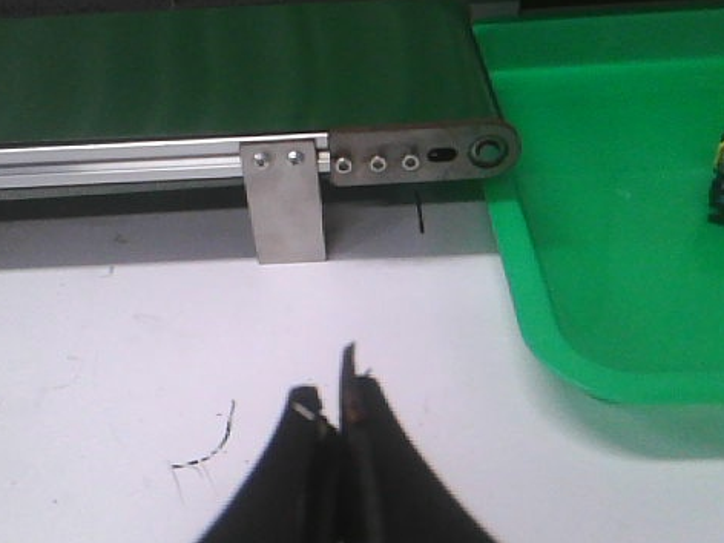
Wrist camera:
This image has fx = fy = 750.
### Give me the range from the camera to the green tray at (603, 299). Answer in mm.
338 mm

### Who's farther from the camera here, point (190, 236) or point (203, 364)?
Point (190, 236)

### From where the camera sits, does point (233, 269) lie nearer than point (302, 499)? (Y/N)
N

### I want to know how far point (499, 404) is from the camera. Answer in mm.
296 mm

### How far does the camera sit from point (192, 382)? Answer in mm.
310 mm

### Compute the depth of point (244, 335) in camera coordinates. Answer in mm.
330 mm

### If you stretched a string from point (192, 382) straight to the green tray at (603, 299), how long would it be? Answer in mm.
180 mm

